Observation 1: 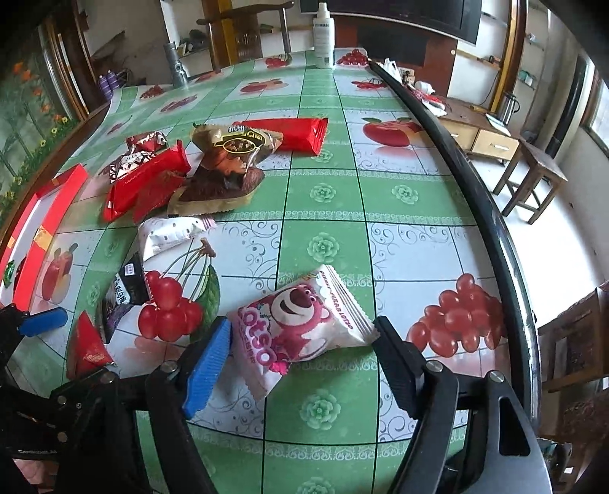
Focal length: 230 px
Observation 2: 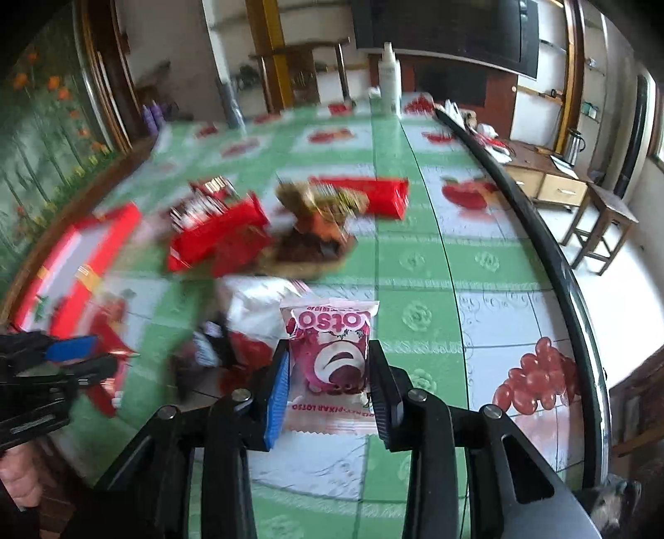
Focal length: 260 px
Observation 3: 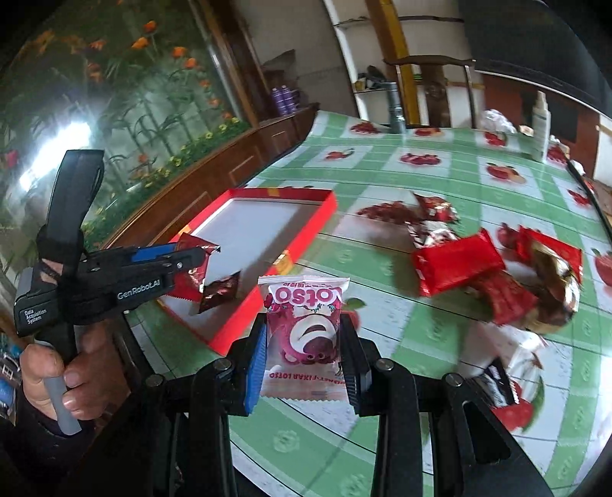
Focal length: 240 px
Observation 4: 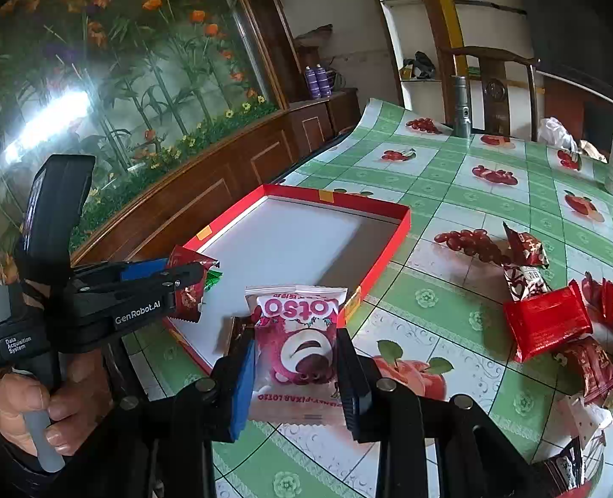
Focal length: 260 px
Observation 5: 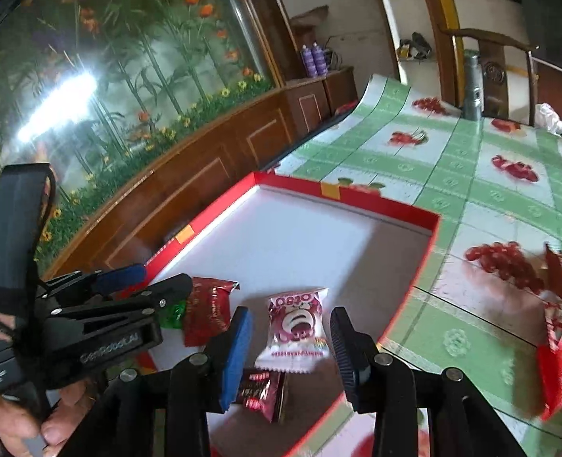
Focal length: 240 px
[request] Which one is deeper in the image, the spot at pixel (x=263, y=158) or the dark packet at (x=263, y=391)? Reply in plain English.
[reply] Comparing the spot at pixel (x=263, y=158) and the dark packet at (x=263, y=391), the more distant object is the spot at pixel (x=263, y=158).
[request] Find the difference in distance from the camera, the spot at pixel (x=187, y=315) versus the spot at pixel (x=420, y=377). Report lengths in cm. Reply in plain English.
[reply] The depth of the spot at pixel (x=187, y=315) exceeds that of the spot at pixel (x=420, y=377) by 14.9 cm.
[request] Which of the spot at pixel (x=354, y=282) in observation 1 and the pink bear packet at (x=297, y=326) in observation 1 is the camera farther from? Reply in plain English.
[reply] Looking at the spot at pixel (x=354, y=282) in observation 1 and the pink bear packet at (x=297, y=326) in observation 1, the one further back is the spot at pixel (x=354, y=282) in observation 1.
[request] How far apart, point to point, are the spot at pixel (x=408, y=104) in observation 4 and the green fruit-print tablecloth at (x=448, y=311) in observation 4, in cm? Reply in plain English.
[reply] The spot at pixel (x=408, y=104) in observation 4 and the green fruit-print tablecloth at (x=448, y=311) in observation 4 sit about 148.5 cm from each other.
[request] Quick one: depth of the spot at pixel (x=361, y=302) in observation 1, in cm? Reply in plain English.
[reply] The spot at pixel (x=361, y=302) in observation 1 has a depth from the camera of 13.1 cm.
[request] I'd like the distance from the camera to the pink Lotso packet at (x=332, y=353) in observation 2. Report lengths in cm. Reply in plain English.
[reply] From the lens, the pink Lotso packet at (x=332, y=353) in observation 2 is about 10.9 cm away.
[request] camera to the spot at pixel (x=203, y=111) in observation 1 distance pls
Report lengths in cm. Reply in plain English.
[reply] The camera is separated from the spot at pixel (x=203, y=111) in observation 1 by 30.1 cm.
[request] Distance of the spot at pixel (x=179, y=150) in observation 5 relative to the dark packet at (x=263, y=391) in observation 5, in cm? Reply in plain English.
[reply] The estimated distance from the spot at pixel (x=179, y=150) in observation 5 to the dark packet at (x=263, y=391) in observation 5 is 97.2 cm.
